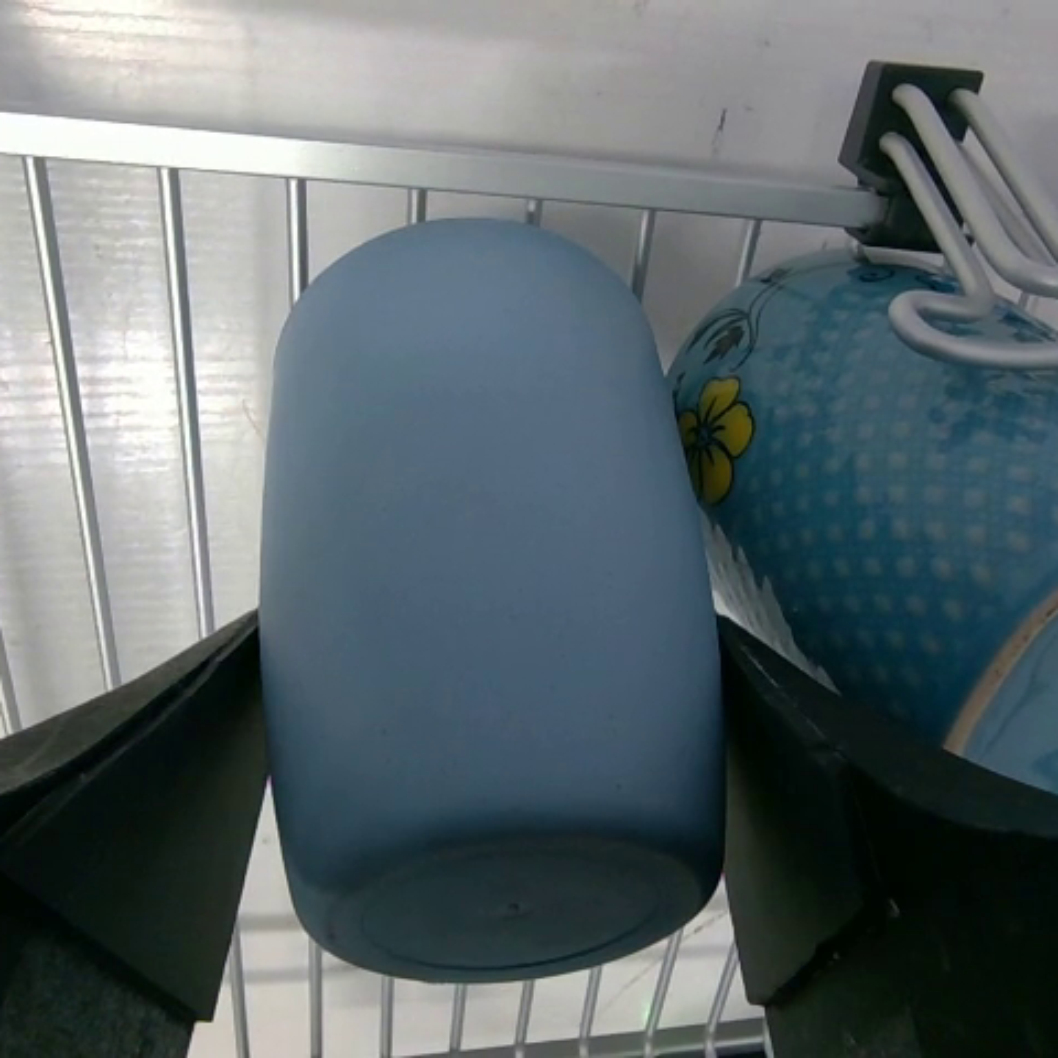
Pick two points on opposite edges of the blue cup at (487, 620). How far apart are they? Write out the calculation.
Real size ≈ 11.9 cm
Opposite edges: (459, 221), (513, 980)
Size in pixels = √((513 − 459)² + (980 − 221)²) = 761 px
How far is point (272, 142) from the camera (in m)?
0.141
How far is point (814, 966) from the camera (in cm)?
8.9
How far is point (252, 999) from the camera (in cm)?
34.4
